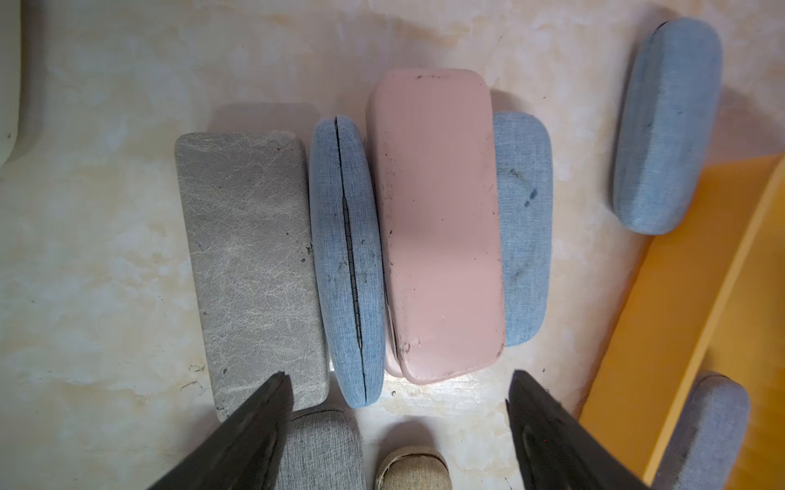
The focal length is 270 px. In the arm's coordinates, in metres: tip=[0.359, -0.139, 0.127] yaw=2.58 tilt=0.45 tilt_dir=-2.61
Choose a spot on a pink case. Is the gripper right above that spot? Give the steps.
Pink case: pixel (429, 118)
Spot straight below the gripper: (373, 331)
Gap right in the image ≈ 0.029 m
Gap up in the image ≈ 0.103 m
Image right, in the arm's axes = (cos(yaw), sin(yaw)) = (cos(2.58), sin(2.58)) = (-0.846, 0.533)
Image up, in the arm's axes = (-sin(yaw), cos(yaw)) = (-0.533, -0.846)
Move = gap right × image right + gap up × image up = 0.029 × (-0.846, 0.533) + 0.103 × (-0.533, -0.846) = (-0.079, -0.072) m
New position = tip + move = (0.359, -0.139) + (-0.079, -0.072) = (0.280, -0.211) m
Distance to move = √((-0.079)² + (-0.072)²) = 0.107 m
Lined up (within 0.02 m)? 0.107 ≥ 0.02, so no
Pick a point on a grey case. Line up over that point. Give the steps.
Grey case: pixel (241, 172)
Spot straight below the gripper: (373, 331)
Gap right in the image ≈ -0.068 m
Gap up in the image ≈ 0.080 m
Image right, in the arm's axes = (cos(yaw), sin(yaw)) = (cos(2.58), sin(2.58)) = (-0.846, 0.533)
Image up, in the arm's axes = (-sin(yaw), cos(yaw)) = (-0.533, -0.846)
Move = gap right × image right + gap up × image up = -0.068 × (-0.846, 0.533) + 0.080 × (-0.533, -0.846) = (0.015, -0.104) m
New position = tip + move = (0.359, -0.139) + (0.015, -0.104) = (0.374, -0.243) m
Distance to move = √(0.015² + (-0.104)²) = 0.105 m
Lined up already (within 0.02 m)? 0.105 ≥ 0.02, so no
